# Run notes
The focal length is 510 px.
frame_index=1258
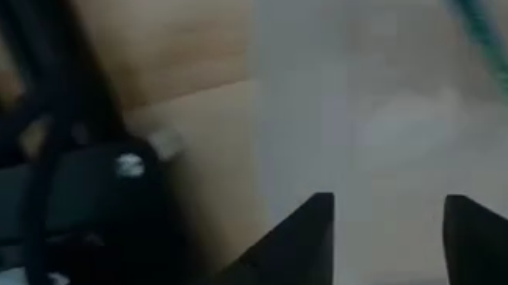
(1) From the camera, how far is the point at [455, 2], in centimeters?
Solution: 14.9 centimetres
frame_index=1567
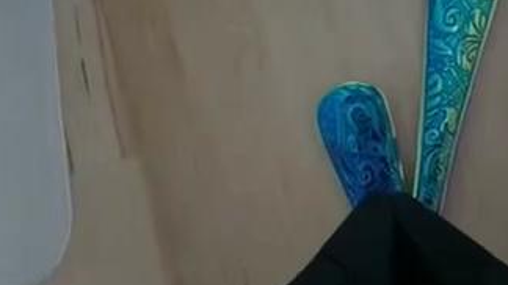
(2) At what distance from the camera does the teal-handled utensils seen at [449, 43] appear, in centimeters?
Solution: 12.2 centimetres
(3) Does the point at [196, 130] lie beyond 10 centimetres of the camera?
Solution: yes
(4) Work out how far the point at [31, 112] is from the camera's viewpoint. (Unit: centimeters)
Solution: 16.4 centimetres
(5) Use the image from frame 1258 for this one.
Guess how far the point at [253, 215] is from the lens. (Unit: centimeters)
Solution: 20.7 centimetres
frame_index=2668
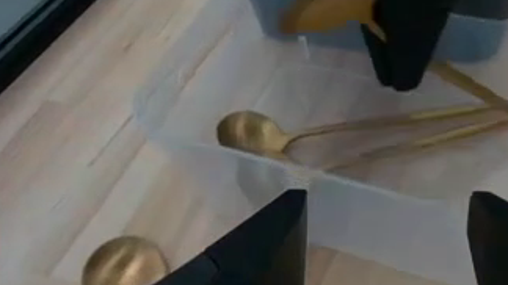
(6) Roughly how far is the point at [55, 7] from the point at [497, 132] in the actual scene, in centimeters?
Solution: 34.6 centimetres
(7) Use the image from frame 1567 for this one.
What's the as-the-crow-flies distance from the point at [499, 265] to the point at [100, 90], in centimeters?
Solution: 12.3 centimetres
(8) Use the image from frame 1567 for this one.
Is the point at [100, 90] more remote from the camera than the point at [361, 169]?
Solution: yes
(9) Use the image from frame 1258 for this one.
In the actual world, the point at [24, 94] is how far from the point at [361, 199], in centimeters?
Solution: 12.7 centimetres
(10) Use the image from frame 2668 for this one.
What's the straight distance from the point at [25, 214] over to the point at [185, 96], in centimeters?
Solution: 11.6 centimetres
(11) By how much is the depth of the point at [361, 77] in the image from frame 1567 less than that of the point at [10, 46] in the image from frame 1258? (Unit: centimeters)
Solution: 6.0 centimetres
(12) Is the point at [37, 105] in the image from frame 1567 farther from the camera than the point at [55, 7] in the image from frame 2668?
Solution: no
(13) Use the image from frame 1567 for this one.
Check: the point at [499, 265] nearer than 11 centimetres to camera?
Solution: yes
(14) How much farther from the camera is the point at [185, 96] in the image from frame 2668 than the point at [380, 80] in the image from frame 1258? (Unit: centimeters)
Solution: 18.7 centimetres
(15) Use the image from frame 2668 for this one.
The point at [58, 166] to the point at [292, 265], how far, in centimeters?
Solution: 28.1 centimetres
